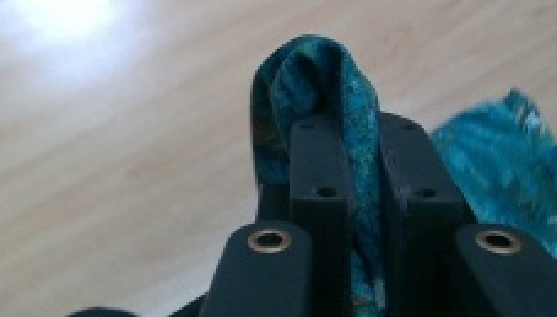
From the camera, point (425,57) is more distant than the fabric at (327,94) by 304 mm.
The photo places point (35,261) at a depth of 301 mm.
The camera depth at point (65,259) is 303 mm.
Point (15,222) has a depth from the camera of 314 mm.
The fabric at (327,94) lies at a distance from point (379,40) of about 331 mm.
